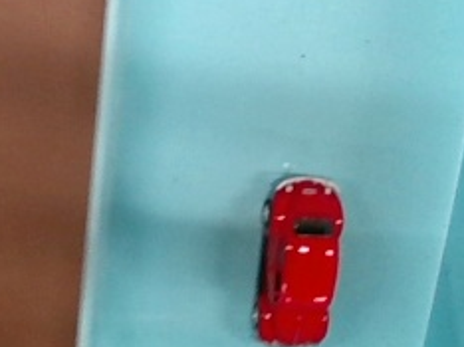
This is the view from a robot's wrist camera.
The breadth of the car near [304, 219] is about 44 mm.
